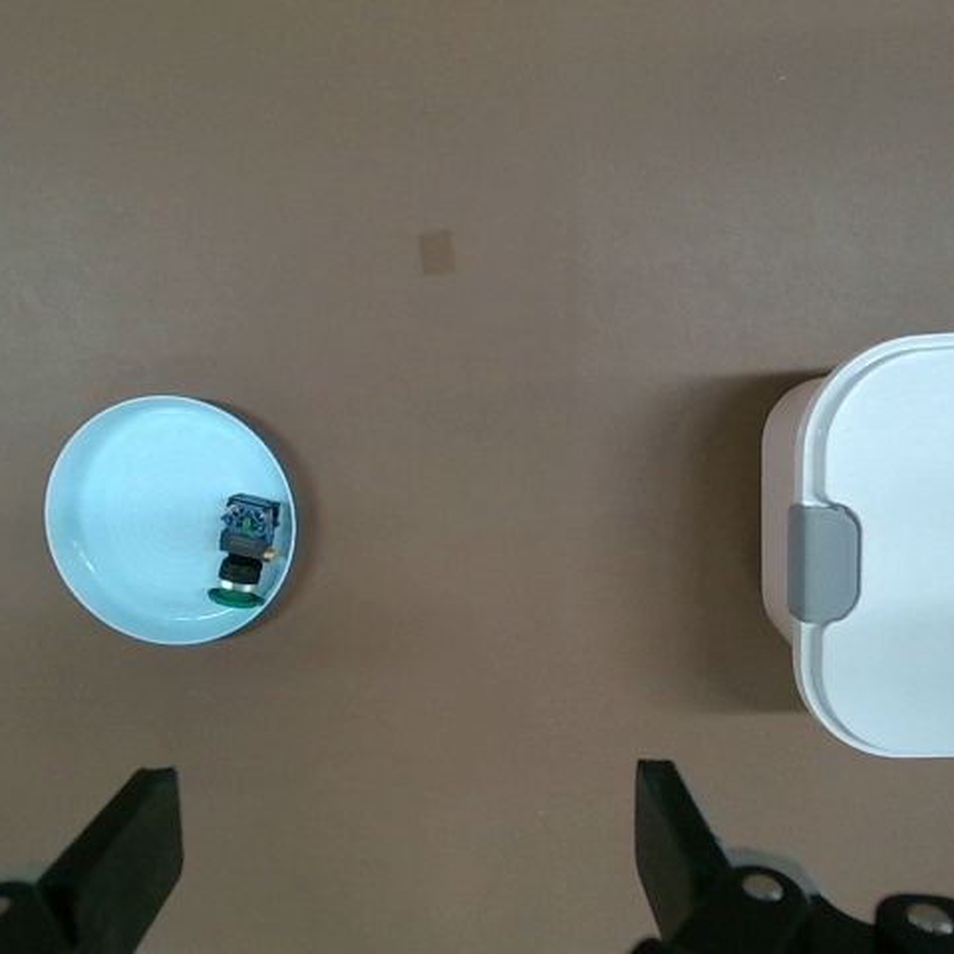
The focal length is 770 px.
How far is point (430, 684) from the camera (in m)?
0.593
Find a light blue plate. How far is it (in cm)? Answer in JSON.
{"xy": [144, 477], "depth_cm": 57.4}
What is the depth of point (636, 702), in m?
0.591
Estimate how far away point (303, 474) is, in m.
0.573
